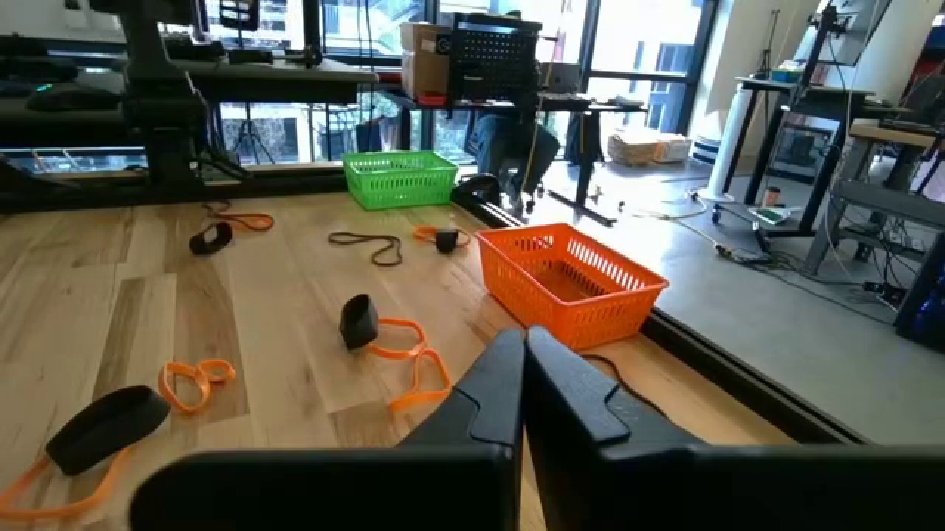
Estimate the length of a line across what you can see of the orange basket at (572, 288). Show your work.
Actual span: about 16.4 cm
Opposite edges: (477, 236), (638, 326)
Span in the image = sqrt((638 - 477)^2 + (326 - 236)^2) = 184 px
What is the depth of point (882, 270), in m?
2.766
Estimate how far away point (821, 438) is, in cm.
30.9
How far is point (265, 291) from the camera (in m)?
0.441
